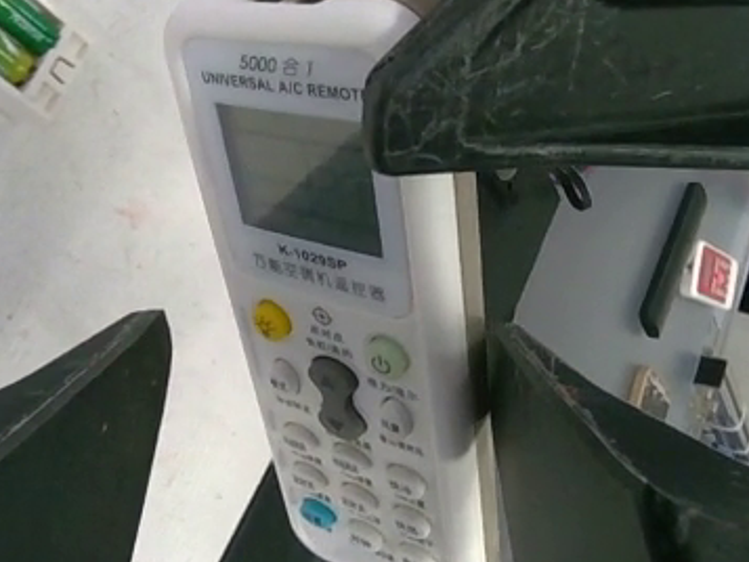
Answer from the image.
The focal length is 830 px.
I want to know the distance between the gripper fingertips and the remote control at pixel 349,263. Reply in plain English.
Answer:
Straight-line range from the fingertips to the remote control at pixel 349,263: 0.026 m.
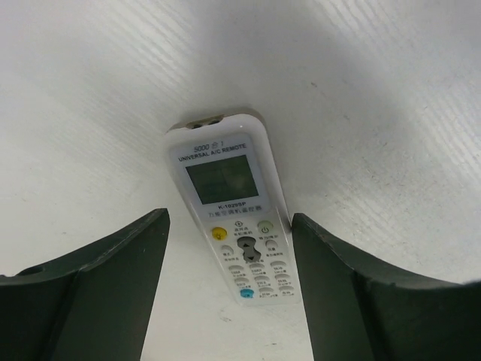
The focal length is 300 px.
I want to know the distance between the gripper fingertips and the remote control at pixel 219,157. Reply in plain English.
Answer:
Straight-line range from the fingertips to the remote control at pixel 219,157: 0.034 m.
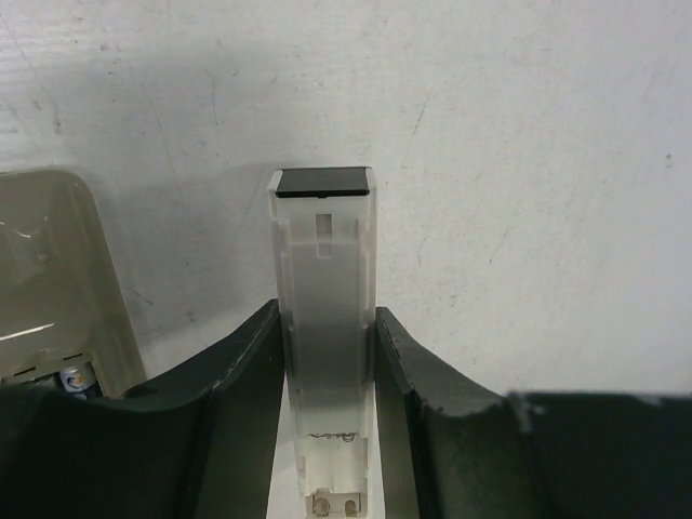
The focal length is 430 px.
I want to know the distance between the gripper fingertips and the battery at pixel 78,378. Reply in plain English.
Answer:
Straight-line range from the fingertips to the battery at pixel 78,378: 0.084 m.
